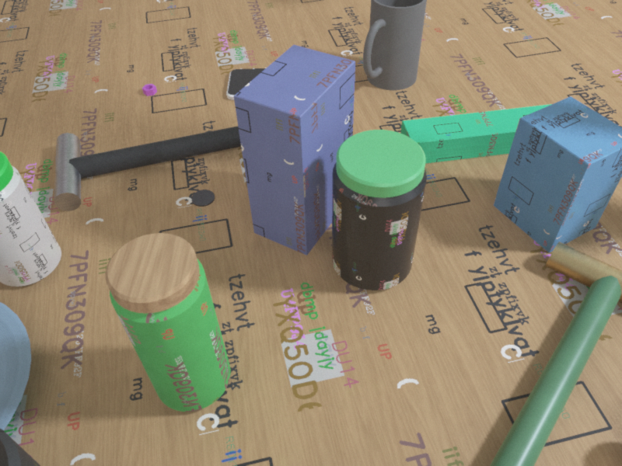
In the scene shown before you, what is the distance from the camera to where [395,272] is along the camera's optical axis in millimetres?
500

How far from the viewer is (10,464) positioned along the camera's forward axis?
291 millimetres

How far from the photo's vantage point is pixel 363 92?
2.448 feet

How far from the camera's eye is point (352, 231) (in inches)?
18.27

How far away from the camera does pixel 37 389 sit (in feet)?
1.509

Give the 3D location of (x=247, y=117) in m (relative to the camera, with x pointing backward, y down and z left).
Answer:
(-0.460, -0.097, 0.053)

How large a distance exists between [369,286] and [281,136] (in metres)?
0.162

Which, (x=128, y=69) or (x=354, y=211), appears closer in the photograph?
(x=354, y=211)

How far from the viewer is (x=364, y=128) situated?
2.270ft

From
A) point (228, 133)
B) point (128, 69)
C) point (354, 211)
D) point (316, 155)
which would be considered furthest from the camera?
point (128, 69)

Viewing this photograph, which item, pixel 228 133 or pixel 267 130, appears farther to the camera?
pixel 228 133

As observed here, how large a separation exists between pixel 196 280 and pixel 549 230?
355 mm

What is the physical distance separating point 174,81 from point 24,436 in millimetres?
510

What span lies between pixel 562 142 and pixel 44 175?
1.835 feet

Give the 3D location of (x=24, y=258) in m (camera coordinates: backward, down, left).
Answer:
(-0.506, 0.023, 0.264)

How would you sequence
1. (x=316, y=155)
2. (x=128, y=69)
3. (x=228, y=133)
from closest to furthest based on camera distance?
1. (x=316, y=155)
2. (x=228, y=133)
3. (x=128, y=69)

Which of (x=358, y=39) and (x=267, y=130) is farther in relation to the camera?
(x=358, y=39)

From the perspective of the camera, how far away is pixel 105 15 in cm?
92.2

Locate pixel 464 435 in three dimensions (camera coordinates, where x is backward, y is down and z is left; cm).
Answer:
(-42.4, 15.6, -11.9)

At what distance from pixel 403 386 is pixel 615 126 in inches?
11.82

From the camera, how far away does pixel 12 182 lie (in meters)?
0.472

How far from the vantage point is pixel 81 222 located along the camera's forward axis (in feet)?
1.943

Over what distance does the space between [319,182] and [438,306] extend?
159mm
